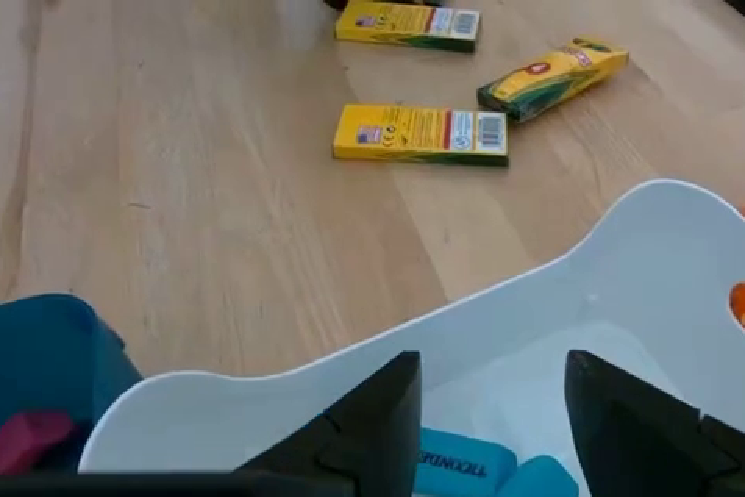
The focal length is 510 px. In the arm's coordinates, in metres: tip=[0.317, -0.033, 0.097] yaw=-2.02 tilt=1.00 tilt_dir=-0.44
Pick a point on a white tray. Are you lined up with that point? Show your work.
White tray: pixel (627, 299)
Going straight down, the gripper lands at: (478, 479)
Error right in the image ≈ 0.065 m
Error up in the image ≈ 0.072 m
Image right, in the arm's axes = (cos(yaw), sin(yaw)) = (cos(-2.02), sin(-2.02)) = (-0.434, -0.901)
Image up, in the arm's axes = (-sin(yaw), cos(yaw)) = (0.901, -0.434)
Move = error right × image right + error up × image up = 0.065 × (-0.434, -0.901) + 0.072 × (0.901, -0.434) = (0.037, -0.090) m
Goal = tip + move = (0.317, -0.033) + (0.037, -0.090) = (0.354, -0.123) m
Length of the move = √(0.037² + (-0.090)²) = 0.097 m
Lined up (within 0.02 m)? 0.097 ≥ 0.02, so no
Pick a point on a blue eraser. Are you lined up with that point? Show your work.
Blue eraser: pixel (467, 466)
Going straight down, the gripper lands at: (478, 479)
Error right in the image ≈ -0.003 m
Error up in the image ≈ 0.004 m
Image right, in the arm's axes = (cos(yaw), sin(yaw)) = (cos(-2.02), sin(-2.02)) = (-0.434, -0.901)
Image up, in the arm's axes = (-sin(yaw), cos(yaw)) = (0.901, -0.434)
Move = error right × image right + error up × image up = -0.003 × (-0.434, -0.901) + 0.004 × (0.901, -0.434) = (0.005, 0.001) m
Goal = tip + move = (0.317, -0.033) + (0.005, 0.001) = (0.322, -0.032) m
Length of the move = √(0.005² + 0.001²) = 0.005 m
Lined up (within 0.02 m)? 0.005 < 0.02, so yes
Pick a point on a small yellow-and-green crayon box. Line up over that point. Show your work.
Small yellow-and-green crayon box: pixel (374, 22)
Going straight down, the gripper lands at: (478, 479)
Error right in the image ≈ -0.060 m
Error up in the image ≈ 0.300 m
Image right, in the arm's axes = (cos(yaw), sin(yaw)) = (cos(-2.02), sin(-2.02)) = (-0.434, -0.901)
Image up, in the arm's axes = (-sin(yaw), cos(yaw)) = (0.901, -0.434)
Move = error right × image right + error up × image up = -0.060 × (-0.434, -0.901) + 0.300 × (0.901, -0.434) = (0.296, -0.076) m
Goal = tip + move = (0.317, -0.033) + (0.296, -0.076) = (0.613, -0.109) m
Length of the move = √(0.296² + (-0.076)²) = 0.306 m
Lined up before moving (within 0.02 m)? 0.306 ≥ 0.02, so no
